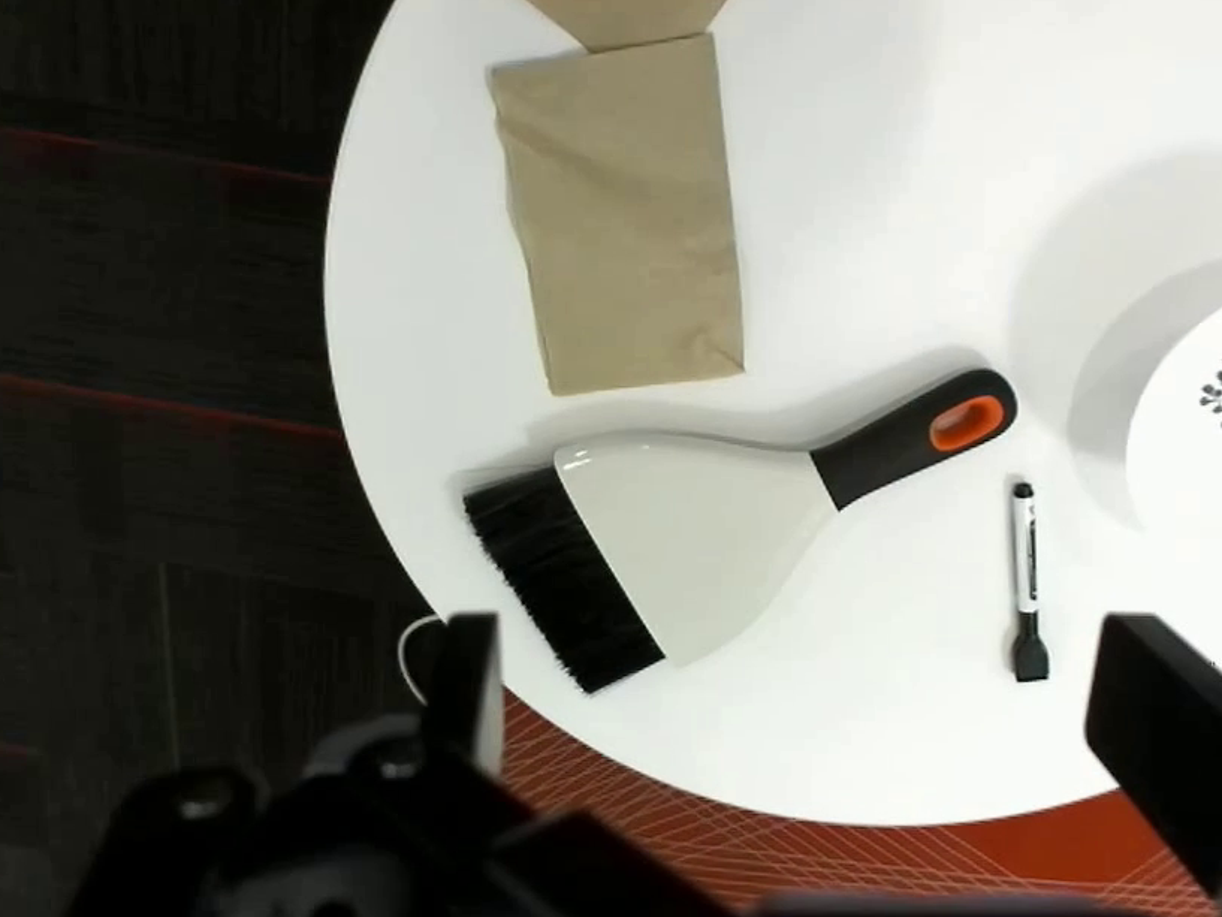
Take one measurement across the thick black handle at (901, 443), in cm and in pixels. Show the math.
True size ≈ 10.0 cm
Edges: (824, 482), (1011, 388)
Size in pixels = √((1011 − 824)² + (482 − 388)²) = 209 px
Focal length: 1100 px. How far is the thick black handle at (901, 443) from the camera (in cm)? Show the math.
Depth = focal length × true size / size in pixels = 1100 × 10.0 / 209 = 52.6 cm
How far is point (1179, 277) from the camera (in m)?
0.526
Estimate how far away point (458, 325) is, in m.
0.572
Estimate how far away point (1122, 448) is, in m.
0.566
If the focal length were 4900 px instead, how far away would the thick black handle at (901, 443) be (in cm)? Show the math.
Depth = focal length × true size / size in pixels = 4900 × 10.0 / 209 = 234.4 cm
